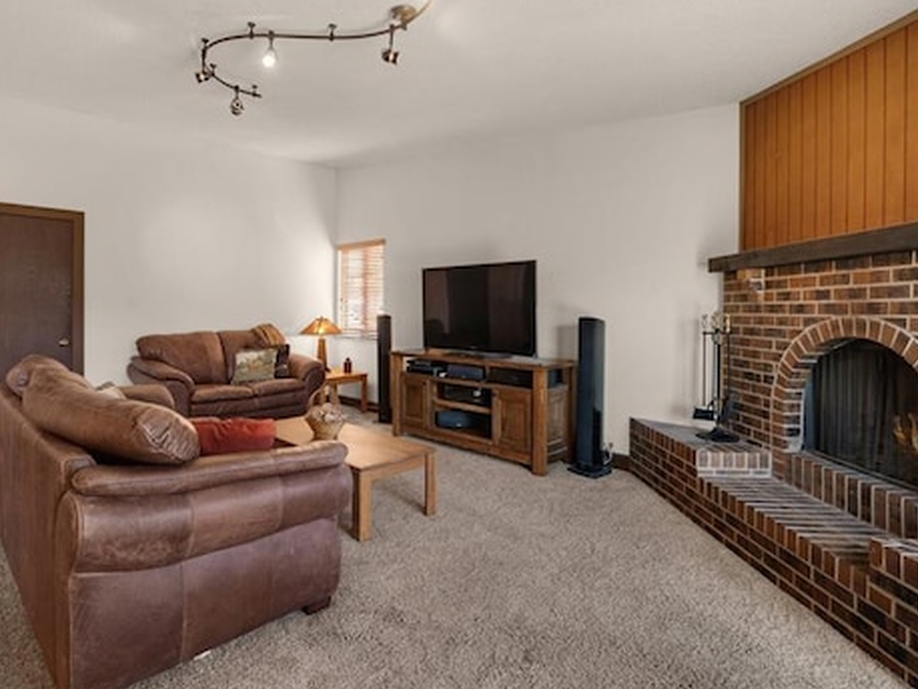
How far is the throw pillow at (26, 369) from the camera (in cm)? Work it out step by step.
Opposite edges: (6, 386), (58, 360)
Real size ≈ 25.7 cm
Apparent size = √((58 - 6)² + (386 - 360)²) = 58 px
Focal length ≈ 550 px
Depth = focal length × real size / apparent size = 550 × 25.7 / 58 = 243.7 cm
